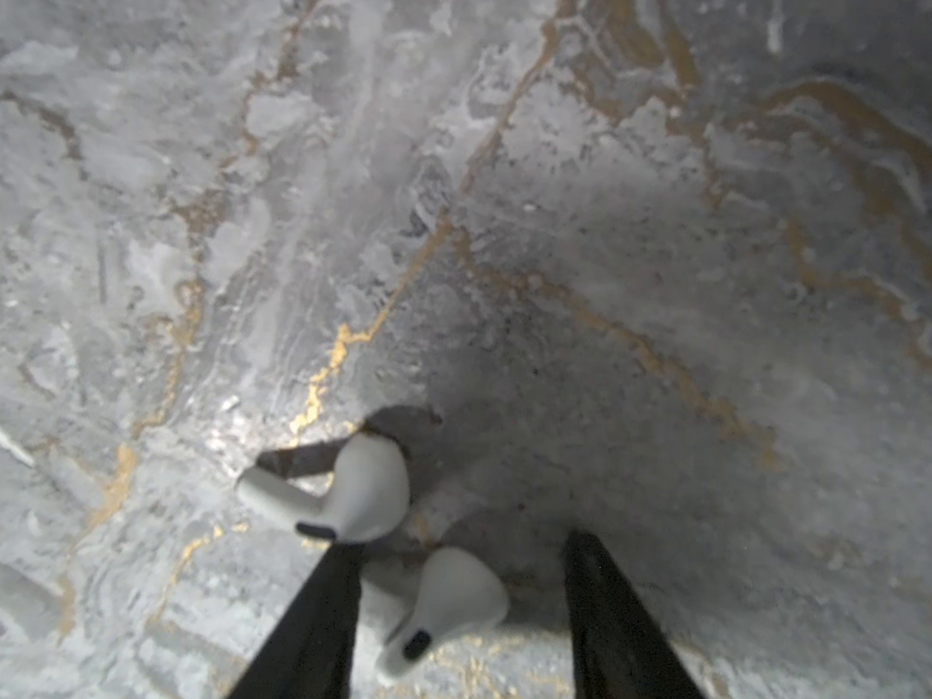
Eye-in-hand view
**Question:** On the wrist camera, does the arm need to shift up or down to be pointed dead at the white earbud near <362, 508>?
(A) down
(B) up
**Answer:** (B) up

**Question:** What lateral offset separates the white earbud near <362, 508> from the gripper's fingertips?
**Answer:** 1.6 centimetres left.

